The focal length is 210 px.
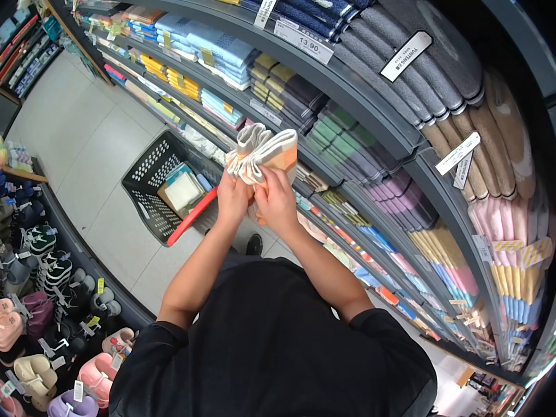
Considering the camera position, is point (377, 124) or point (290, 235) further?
point (290, 235)

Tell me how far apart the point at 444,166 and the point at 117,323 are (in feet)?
6.453

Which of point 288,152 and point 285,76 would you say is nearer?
point 285,76

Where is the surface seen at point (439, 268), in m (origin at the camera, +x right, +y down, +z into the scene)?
(0.570, 0.201, 0.566)

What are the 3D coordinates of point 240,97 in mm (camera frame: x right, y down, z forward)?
(-97, -302, 517)

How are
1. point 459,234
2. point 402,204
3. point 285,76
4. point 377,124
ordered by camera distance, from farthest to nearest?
point 402,204, point 285,76, point 459,234, point 377,124

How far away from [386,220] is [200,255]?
0.519m

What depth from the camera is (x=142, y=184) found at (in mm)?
1085

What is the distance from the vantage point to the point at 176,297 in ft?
1.136

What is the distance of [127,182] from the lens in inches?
36.52

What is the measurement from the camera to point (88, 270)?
46.23 inches

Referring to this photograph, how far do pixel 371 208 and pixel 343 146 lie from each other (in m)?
0.248

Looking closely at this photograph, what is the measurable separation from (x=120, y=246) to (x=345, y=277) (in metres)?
1.747

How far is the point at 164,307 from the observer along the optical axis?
0.334m

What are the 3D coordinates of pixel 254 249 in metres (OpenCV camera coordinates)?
(-0.166, 0.285, 1.463)

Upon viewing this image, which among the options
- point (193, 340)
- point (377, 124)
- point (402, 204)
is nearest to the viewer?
point (193, 340)

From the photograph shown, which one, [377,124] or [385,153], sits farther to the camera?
[385,153]

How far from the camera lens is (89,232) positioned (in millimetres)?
1369

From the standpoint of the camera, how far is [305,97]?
40.6 centimetres

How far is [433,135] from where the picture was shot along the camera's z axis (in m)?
0.266

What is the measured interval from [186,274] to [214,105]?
0.615 m

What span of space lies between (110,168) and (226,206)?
2.214m

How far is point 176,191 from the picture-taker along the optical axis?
1.255 metres
